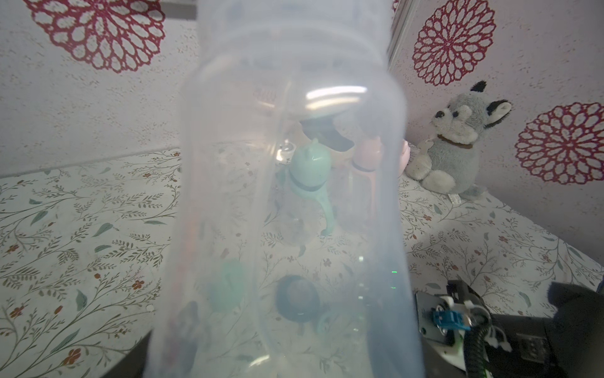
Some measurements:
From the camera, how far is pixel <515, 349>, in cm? Approximately 17.5 cm.
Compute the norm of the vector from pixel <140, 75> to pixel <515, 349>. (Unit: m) Roughly 0.699 m.
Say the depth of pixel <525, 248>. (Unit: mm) It's about 462 mm away.
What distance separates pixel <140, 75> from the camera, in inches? Pixel <140, 75> sits about 18.6 in away.
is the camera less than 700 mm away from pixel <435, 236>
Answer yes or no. Yes
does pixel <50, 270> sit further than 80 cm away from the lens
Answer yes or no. No
